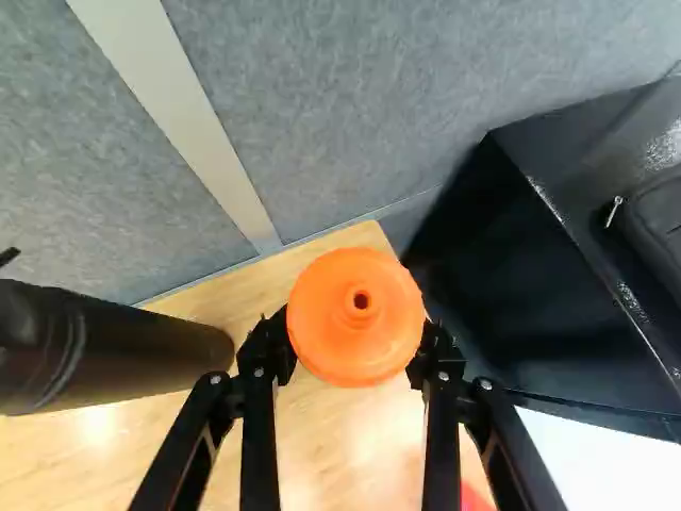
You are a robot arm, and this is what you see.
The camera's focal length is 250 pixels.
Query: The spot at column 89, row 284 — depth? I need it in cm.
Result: The camera is 30.1 centimeters from the spot at column 89, row 284.
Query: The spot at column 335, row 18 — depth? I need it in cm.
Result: I'd estimate 17.0 centimeters.
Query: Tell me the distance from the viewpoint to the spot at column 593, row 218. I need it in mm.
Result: Roughly 299 millimeters.
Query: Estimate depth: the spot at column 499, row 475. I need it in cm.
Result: 9.6 centimeters, roughly.
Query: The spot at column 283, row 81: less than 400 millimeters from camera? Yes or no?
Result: yes
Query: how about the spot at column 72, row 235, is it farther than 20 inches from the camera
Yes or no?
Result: no
